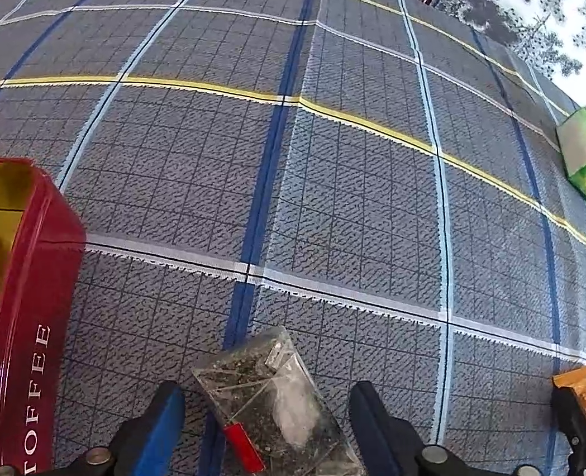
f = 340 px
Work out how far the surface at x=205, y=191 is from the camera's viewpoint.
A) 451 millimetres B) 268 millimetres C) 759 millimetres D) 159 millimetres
D

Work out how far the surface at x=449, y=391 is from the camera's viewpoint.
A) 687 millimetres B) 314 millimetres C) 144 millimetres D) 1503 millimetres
C

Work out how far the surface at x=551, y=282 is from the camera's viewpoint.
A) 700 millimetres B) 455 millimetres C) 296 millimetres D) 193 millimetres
D

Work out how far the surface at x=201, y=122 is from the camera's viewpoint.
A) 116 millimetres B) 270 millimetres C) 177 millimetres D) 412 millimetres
C

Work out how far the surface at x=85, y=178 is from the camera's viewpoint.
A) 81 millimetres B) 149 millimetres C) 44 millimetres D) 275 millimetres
B

